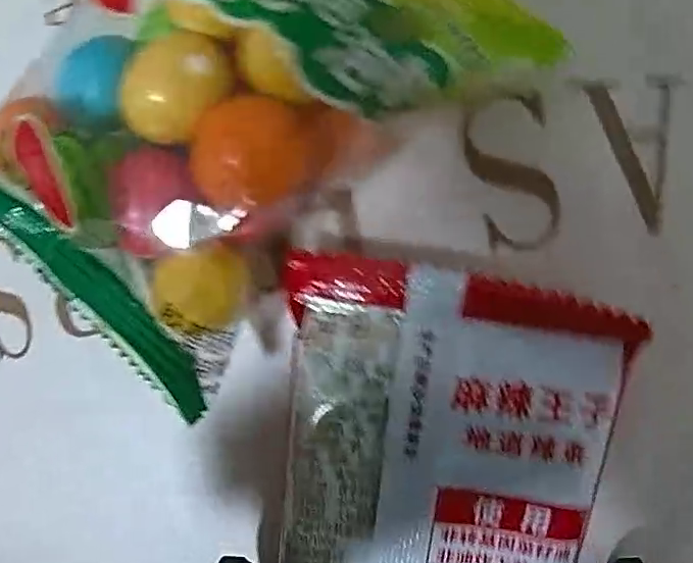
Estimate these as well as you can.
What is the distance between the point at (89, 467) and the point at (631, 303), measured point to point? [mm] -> 118 millimeters
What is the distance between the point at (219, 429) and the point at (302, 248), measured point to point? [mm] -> 40 millimeters
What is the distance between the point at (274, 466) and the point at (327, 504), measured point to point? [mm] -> 15 millimeters
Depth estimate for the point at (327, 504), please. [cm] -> 11.0 centimeters
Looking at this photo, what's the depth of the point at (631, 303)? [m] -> 0.102 meters
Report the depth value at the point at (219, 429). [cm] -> 12.2 centimeters
